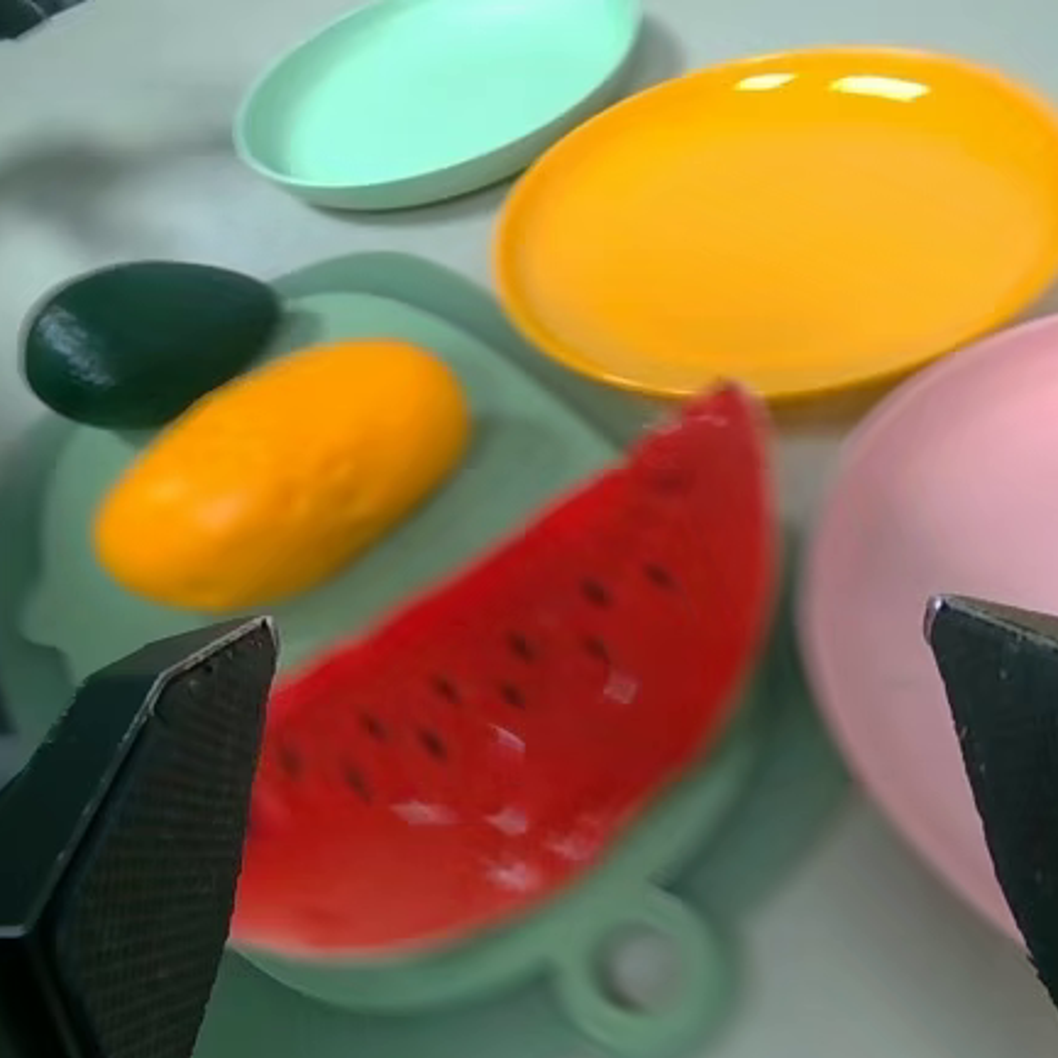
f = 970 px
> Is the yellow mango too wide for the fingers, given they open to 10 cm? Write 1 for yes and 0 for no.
0
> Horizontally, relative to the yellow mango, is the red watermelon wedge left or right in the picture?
Right.
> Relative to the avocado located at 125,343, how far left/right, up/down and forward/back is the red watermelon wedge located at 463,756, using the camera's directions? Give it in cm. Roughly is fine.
Right by 12 cm, down by 11 cm, back by 13 cm.
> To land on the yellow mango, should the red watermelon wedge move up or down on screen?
Up.
